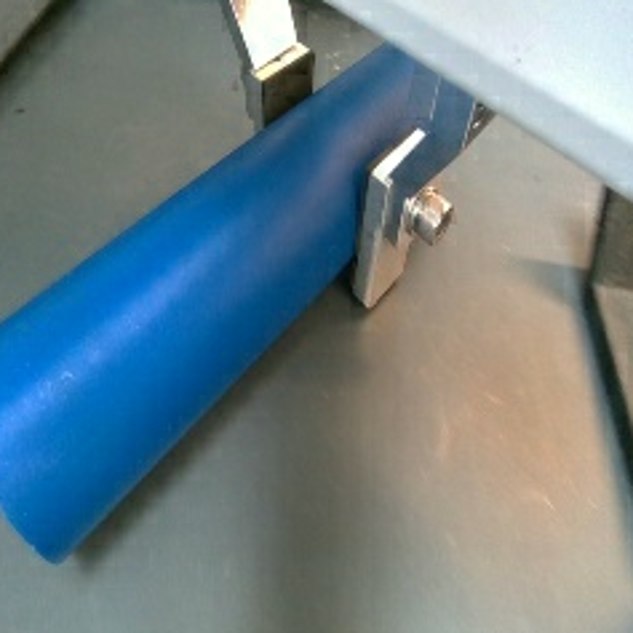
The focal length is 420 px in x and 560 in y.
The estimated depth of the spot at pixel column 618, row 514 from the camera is 5 in.
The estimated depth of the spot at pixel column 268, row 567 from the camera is 4 in.
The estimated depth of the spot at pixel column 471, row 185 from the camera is 7 in.
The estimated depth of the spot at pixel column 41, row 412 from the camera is 3 in.
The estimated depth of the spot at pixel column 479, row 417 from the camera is 5 in.
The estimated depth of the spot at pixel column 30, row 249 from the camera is 6 in.
